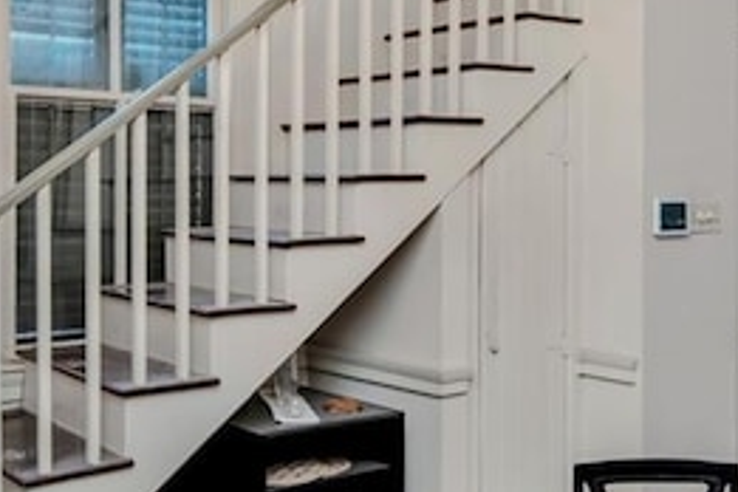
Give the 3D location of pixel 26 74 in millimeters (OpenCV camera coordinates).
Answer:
(-1107, -562, 3378)

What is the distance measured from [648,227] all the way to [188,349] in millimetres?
1528

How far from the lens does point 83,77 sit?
349 centimetres

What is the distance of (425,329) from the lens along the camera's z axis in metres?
3.43

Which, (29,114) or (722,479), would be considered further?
(29,114)

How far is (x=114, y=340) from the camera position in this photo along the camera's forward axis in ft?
10.9

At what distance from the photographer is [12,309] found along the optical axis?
341 cm

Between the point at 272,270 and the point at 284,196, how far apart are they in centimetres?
45

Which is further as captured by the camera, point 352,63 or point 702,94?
point 352,63

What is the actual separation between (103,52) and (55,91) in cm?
22

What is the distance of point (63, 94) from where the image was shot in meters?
3.43

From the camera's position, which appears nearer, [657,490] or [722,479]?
[722,479]

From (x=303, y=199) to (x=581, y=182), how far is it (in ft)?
3.23

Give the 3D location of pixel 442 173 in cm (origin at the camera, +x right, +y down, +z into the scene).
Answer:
(24, -23, 327)

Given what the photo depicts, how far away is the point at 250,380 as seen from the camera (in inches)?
115

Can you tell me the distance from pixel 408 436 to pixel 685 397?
96 cm

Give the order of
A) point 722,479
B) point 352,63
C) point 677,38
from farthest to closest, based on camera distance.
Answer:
point 352,63 → point 677,38 → point 722,479

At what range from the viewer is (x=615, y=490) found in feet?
11.4

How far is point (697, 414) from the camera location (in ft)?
11.6

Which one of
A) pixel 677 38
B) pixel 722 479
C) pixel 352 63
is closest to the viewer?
pixel 722 479

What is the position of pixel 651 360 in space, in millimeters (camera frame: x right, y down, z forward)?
(942, 377, 3366)

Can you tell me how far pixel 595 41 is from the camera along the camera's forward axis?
3.45 meters

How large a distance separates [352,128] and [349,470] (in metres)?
1.16
